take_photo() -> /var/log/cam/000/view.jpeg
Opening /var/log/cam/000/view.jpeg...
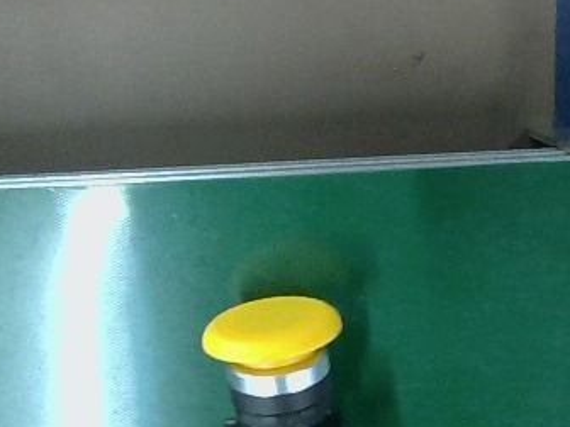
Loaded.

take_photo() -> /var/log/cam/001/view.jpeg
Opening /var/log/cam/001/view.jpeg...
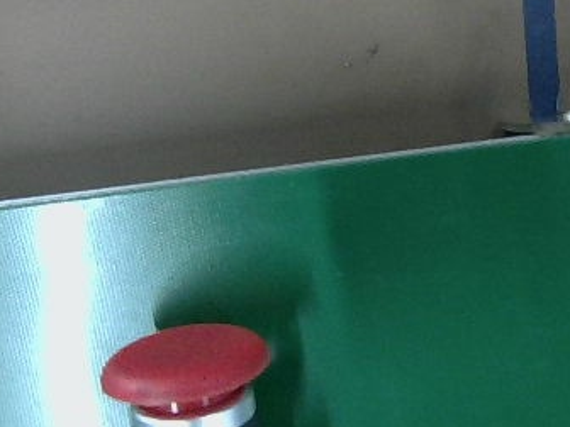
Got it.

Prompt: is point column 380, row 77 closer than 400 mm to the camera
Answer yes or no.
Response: yes

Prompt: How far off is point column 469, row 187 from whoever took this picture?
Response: In this image, the depth of point column 469, row 187 is roughly 195 mm.

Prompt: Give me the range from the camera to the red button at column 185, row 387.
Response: The distance from the camera to the red button at column 185, row 387 is 183 mm.

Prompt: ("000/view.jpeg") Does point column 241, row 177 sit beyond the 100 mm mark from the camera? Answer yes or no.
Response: yes

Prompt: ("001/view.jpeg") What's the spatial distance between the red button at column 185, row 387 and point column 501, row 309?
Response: A string stretched from the red button at column 185, row 387 to point column 501, row 309 would measure 81 mm.

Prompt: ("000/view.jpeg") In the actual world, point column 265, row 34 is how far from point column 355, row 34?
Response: Point column 355, row 34 lies at a distance from point column 265, row 34 of about 33 mm.

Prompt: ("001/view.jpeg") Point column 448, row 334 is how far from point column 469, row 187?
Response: Point column 448, row 334 lies at a distance from point column 469, row 187 of about 39 mm.

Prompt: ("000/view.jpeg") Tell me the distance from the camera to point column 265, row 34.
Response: The depth at point column 265, row 34 is 296 mm.

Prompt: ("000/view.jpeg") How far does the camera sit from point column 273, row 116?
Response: Point column 273, row 116 sits 301 mm from the camera.

